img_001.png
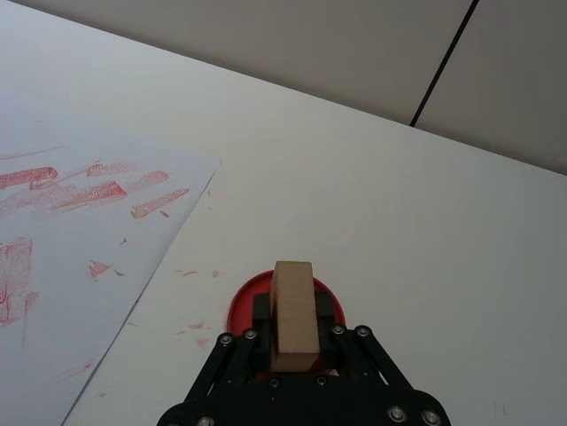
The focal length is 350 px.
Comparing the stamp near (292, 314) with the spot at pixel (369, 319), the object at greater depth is the spot at pixel (369, 319).
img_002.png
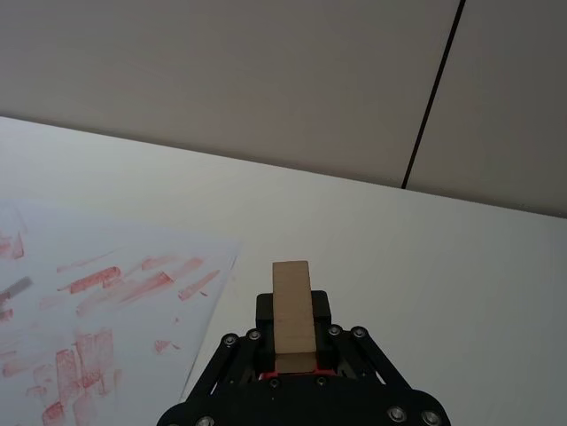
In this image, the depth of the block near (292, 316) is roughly 0.150 metres.
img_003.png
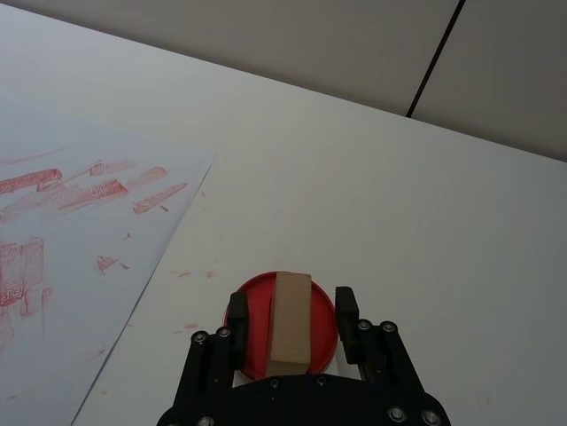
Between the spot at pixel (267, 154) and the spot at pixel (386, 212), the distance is 0.106 metres.
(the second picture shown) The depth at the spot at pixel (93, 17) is 0.359 metres.
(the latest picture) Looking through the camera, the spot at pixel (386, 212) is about 0.270 metres away.
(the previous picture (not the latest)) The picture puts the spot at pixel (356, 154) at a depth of 0.395 metres.
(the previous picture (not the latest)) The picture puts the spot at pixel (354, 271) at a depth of 0.321 metres.
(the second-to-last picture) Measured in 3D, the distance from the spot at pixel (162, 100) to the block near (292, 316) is 0.353 metres.
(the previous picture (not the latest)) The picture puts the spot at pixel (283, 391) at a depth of 0.106 metres.
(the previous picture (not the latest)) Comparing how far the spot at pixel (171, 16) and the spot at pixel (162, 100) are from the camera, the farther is the spot at pixel (162, 100).
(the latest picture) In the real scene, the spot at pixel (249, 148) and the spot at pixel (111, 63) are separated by 0.168 metres, point to point.
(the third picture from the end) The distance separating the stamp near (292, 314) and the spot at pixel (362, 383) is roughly 0.048 metres.
